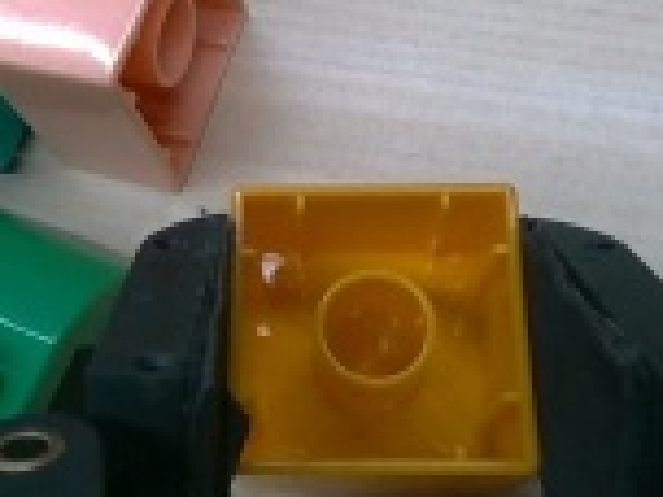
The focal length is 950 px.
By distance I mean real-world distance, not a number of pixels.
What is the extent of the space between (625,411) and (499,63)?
76 millimetres

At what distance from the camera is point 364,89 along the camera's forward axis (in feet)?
0.456

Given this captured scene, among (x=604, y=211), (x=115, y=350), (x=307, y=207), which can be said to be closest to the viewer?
(x=115, y=350)

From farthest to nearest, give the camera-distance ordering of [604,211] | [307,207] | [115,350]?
[604,211], [307,207], [115,350]

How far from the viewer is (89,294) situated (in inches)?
4.48

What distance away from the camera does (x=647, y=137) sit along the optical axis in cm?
13.2

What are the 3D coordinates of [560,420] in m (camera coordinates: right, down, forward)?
(0.021, 0.016, 0.087)

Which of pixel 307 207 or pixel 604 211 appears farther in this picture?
pixel 604 211

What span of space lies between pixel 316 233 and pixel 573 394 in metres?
0.032

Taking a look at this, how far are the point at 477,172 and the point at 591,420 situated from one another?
0.058m

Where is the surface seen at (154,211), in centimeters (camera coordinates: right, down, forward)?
(-2.6, -0.5, 13.6)

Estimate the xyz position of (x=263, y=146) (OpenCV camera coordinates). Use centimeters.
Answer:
(-1.0, -1.5, 13.7)

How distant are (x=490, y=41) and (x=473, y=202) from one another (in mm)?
50

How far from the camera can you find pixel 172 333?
78 mm

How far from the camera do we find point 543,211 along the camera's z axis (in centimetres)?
13.0

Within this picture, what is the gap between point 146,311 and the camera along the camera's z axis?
0.269 ft

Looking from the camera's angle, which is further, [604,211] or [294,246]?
[604,211]

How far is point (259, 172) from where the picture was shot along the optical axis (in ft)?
0.446

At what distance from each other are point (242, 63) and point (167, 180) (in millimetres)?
23

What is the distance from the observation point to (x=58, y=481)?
2.58 inches

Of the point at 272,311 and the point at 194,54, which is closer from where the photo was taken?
the point at 272,311

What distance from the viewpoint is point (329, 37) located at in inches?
5.61
